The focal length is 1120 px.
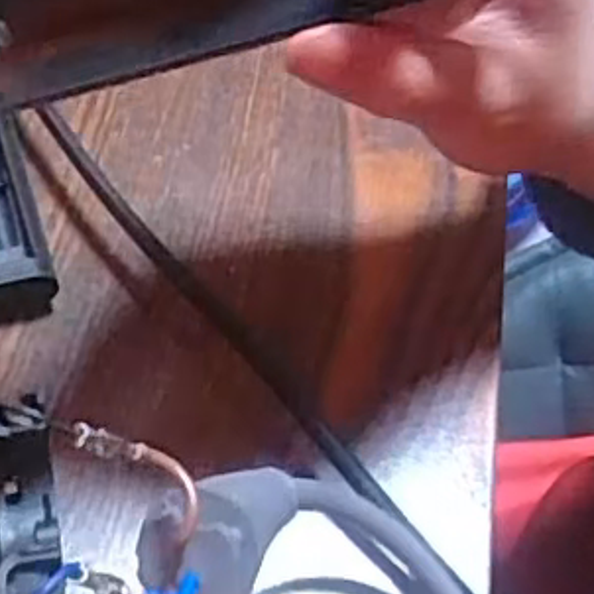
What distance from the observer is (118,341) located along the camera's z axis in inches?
12.29

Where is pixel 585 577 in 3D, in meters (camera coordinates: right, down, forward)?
(0.115, 0.113, 0.499)

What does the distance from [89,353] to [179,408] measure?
0.03 meters

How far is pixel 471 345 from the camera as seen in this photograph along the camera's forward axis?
0.33 metres

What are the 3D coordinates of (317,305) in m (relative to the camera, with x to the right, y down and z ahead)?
(0.005, 0.002, 0.327)

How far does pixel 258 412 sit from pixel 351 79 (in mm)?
127

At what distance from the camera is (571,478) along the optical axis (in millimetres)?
523

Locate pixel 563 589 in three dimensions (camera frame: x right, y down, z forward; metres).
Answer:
(0.107, 0.118, 0.501)

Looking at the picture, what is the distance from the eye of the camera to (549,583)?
504 mm

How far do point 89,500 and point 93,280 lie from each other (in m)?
0.07

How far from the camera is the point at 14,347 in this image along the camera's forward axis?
30.4cm

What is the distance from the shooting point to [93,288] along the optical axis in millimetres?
319

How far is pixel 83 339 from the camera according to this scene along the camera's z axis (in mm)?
309

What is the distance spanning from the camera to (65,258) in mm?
324

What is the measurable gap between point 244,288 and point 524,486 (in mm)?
290

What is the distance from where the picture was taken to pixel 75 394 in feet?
0.99
